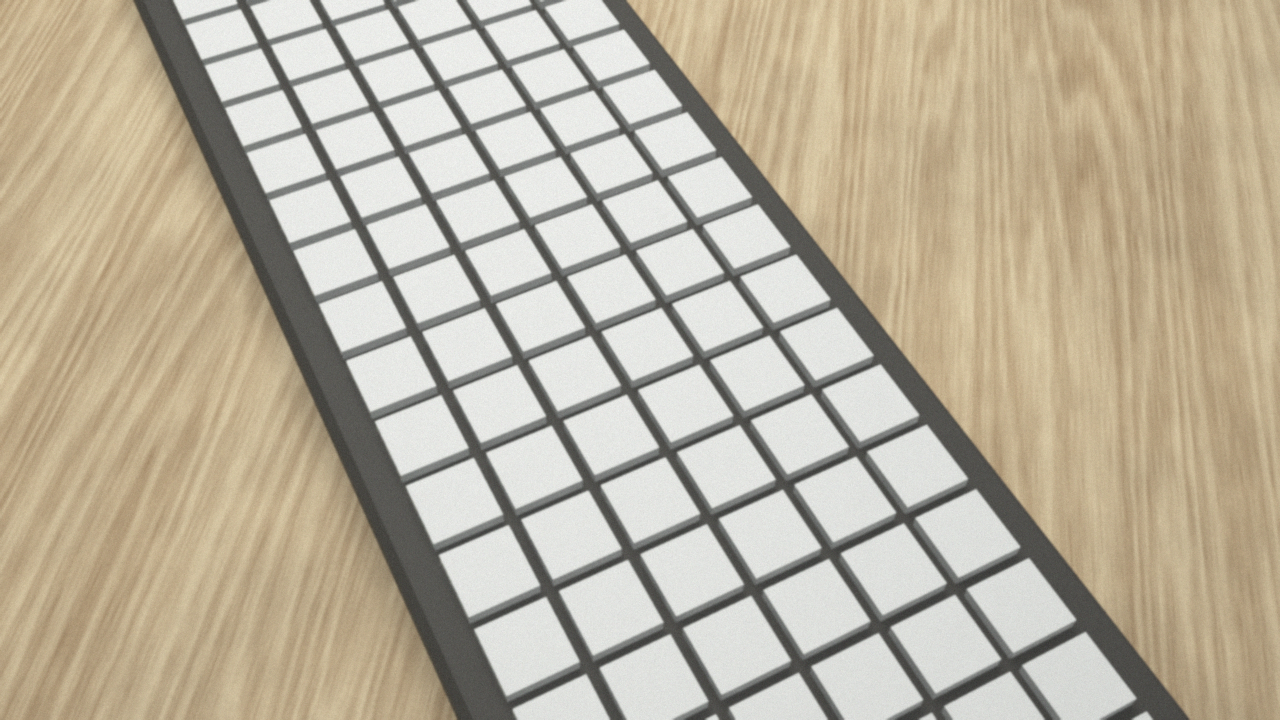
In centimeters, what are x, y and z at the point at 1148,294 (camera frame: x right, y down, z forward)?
(13.3, -1.7, 35.1)

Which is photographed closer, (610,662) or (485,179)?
(610,662)

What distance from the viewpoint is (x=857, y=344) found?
0.318m

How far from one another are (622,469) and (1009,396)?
101 millimetres

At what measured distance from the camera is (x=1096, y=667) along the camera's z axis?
0.271 meters

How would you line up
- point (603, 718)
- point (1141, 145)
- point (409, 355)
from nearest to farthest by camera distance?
point (603, 718) → point (409, 355) → point (1141, 145)

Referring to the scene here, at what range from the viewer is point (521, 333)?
31.9cm

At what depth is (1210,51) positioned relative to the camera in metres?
0.408

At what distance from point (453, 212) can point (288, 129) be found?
0.180 feet

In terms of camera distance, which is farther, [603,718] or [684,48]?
[684,48]

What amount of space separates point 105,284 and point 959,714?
235 mm

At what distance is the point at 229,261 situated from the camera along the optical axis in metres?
0.353

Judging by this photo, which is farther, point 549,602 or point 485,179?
point 485,179

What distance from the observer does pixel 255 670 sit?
28.6cm

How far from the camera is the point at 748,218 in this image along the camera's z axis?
342mm

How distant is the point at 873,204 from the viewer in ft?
1.210

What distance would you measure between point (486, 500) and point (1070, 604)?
0.412 feet

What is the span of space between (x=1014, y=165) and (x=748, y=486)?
14.3 cm

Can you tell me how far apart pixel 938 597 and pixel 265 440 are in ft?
0.523

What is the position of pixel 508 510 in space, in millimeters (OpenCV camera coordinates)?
(-29, 33, 294)

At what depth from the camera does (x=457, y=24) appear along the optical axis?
38.5 centimetres

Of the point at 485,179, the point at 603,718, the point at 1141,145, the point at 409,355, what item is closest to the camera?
the point at 603,718

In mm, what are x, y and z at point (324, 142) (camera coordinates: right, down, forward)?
(-83, -58, 356)
